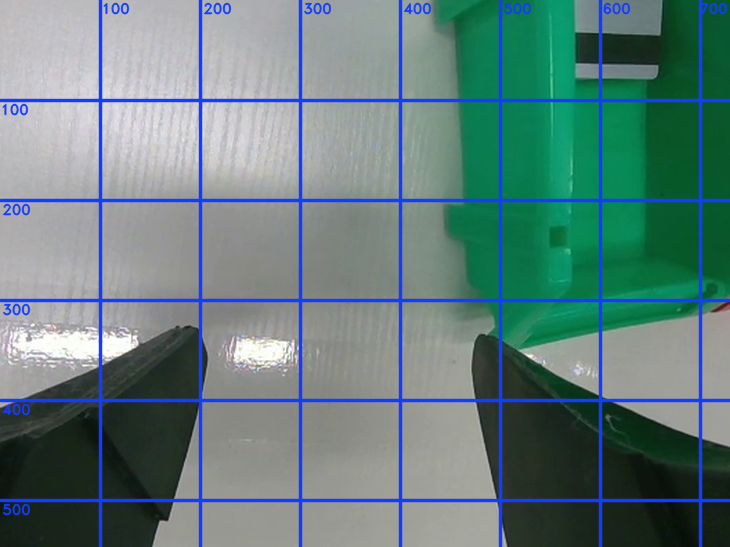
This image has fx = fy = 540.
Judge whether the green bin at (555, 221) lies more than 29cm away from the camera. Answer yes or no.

no

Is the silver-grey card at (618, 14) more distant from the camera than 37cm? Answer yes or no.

no

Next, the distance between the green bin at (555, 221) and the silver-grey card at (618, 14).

around 12.6cm

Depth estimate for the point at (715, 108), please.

around 21.8cm

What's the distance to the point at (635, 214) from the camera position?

around 26.2cm

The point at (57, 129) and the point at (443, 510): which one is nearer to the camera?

the point at (57, 129)

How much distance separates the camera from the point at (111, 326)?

around 21.3cm

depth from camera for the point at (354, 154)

around 23.0cm

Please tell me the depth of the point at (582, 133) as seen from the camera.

around 25.3cm

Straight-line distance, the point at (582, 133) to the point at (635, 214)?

around 4.8cm

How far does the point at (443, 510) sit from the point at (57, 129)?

around 24.3cm

